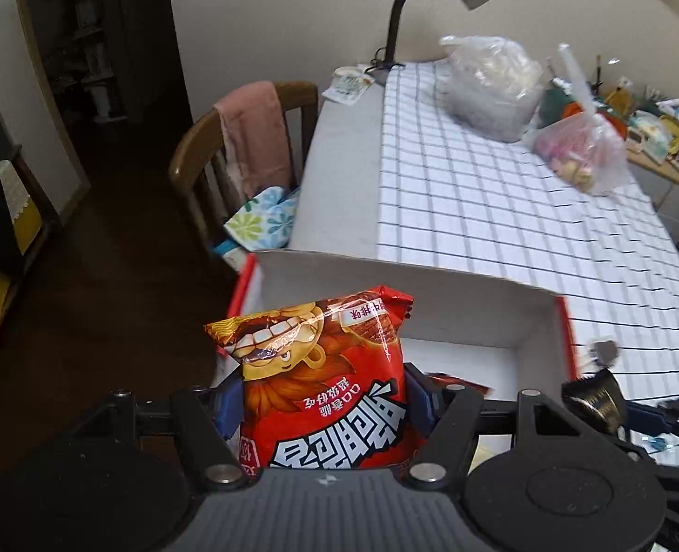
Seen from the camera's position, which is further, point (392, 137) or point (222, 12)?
point (222, 12)

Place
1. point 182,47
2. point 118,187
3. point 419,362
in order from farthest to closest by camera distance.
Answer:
1. point 118,187
2. point 182,47
3. point 419,362

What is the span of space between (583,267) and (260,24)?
98.2cm

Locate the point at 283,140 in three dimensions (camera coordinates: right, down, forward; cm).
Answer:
(-12.5, -30.8, 74.3)

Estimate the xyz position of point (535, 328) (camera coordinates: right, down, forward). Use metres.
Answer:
(0.197, 0.051, 0.308)

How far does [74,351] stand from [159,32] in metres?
2.42

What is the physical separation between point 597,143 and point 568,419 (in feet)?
2.19

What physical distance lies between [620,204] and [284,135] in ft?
2.50

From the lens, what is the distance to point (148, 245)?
4.502 feet

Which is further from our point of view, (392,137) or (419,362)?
(392,137)

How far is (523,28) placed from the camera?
712 mm

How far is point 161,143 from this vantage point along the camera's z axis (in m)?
1.91

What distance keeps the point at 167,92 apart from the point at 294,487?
3.12 metres

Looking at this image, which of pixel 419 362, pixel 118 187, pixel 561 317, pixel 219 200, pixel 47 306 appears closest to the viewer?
pixel 561 317

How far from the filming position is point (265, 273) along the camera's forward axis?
297 millimetres

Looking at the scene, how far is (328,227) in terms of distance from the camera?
449mm

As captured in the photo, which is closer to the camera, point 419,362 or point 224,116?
point 419,362

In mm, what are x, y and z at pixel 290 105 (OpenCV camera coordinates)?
(-108, -385, 714)

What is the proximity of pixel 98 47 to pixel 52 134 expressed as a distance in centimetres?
124.6

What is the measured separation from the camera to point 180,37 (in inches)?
31.54

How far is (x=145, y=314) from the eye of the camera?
1164mm

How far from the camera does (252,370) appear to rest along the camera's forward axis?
125 mm

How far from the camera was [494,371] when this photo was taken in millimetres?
333
